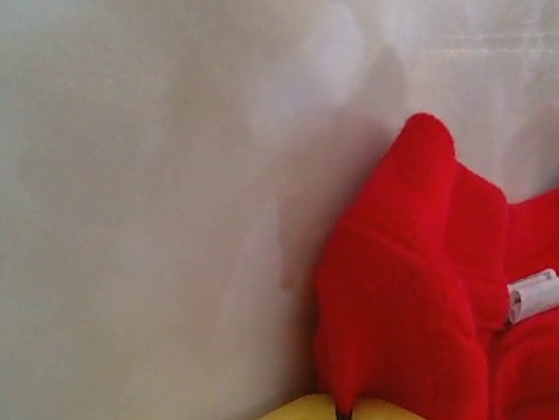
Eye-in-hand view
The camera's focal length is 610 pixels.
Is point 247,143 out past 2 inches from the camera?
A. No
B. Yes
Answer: B.
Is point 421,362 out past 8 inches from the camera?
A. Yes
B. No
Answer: B.
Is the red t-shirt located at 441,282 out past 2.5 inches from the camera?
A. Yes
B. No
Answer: A.
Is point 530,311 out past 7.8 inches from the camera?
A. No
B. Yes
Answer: A.
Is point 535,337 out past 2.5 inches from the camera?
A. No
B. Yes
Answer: B.
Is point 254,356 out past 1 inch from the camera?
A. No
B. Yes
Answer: B.
